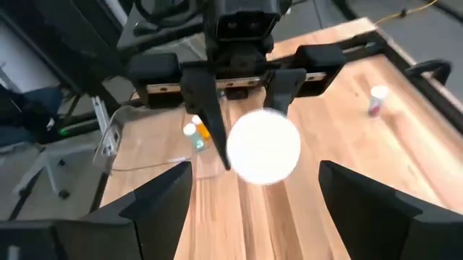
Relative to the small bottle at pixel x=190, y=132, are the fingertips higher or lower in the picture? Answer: Lower.
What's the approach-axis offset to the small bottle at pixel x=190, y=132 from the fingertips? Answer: 37.5 cm.
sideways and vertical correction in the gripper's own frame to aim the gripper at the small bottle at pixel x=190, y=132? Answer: 11.0 cm to the left and 12.8 cm down.
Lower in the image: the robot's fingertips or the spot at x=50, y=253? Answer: The spot at x=50, y=253.
